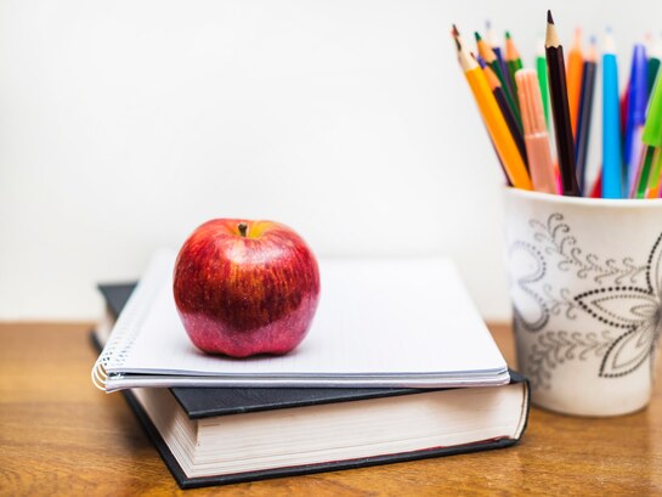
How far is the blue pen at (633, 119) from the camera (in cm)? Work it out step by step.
Opposite edges: (642, 43), (629, 196)
True span across the view ≈ 11.3 cm
Span in pixels = √((642 − 629)² + (196 − 43)²) = 154 px
Focal length ≈ 850 px
Distance = focal length × true span ÷ span in pixels = 850 × 11.3 ÷ 154 = 62.4 cm
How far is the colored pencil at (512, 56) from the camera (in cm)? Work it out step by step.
Opposite edges: (506, 31), (515, 76)
True span across the view ≈ 3.4 cm
Span in pixels = √((515 − 506)² + (76 − 31)²) = 46 px
Distance = focal length × true span ÷ span in pixels = 850 × 3.4 ÷ 46 = 62.8 cm
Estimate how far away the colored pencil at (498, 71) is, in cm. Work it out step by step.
Opposite edges: (476, 32), (521, 131)
True span across the view ≈ 7.9 cm
Span in pixels = √((521 − 476)² + (131 − 32)²) = 109 px
Distance = focal length × true span ÷ span in pixels = 850 × 7.9 ÷ 109 = 61.6 cm
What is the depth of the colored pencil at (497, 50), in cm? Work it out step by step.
Opposite edges: (485, 21), (505, 72)
True span across the view ≈ 4.1 cm
Span in pixels = √((505 − 485)² + (72 − 21)²) = 55 px
Distance = focal length × true span ÷ span in pixels = 850 × 4.1 ÷ 55 = 63.4 cm
